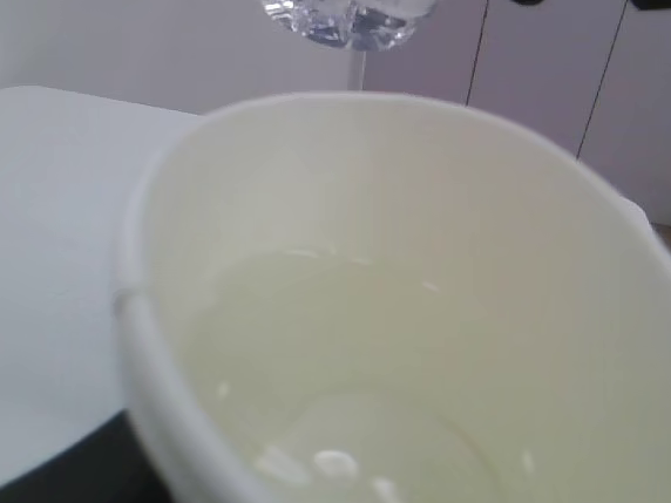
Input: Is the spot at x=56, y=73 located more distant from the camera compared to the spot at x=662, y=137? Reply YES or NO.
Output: NO
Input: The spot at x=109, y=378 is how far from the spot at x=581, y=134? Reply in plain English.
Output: Straight-line distance, the spot at x=581, y=134 to the spot at x=109, y=378: 1.71 m.
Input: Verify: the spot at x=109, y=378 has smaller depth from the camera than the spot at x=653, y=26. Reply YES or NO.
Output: YES
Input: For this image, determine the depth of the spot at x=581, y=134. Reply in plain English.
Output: The range from the camera to the spot at x=581, y=134 is 1.70 m.
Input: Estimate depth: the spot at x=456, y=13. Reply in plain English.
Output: The depth of the spot at x=456, y=13 is 1.55 m.
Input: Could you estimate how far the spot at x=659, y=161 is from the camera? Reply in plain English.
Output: From where the picture was taken, the spot at x=659, y=161 is about 1.71 m away.
